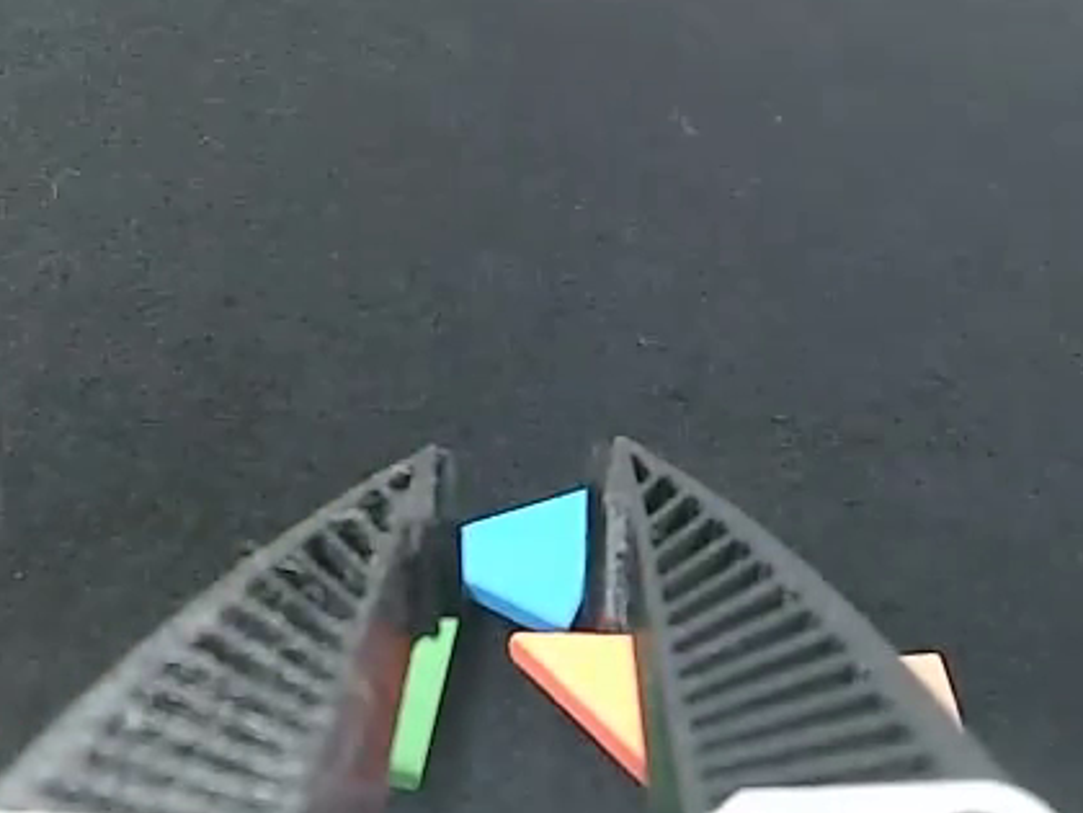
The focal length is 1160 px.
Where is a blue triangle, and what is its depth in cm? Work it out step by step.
Position in the image: (522, 563)
Edges: (527, 504), (527, 628)
Span in the image = 628 - 504 = 124 px
Real span ≈ 2.2 cm
Depth = focal length · real span / span in the image = 1160 · 2.2 / 124 = 20.6 cm
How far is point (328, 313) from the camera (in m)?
0.265
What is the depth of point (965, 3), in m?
0.368
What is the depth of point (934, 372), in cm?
26.5
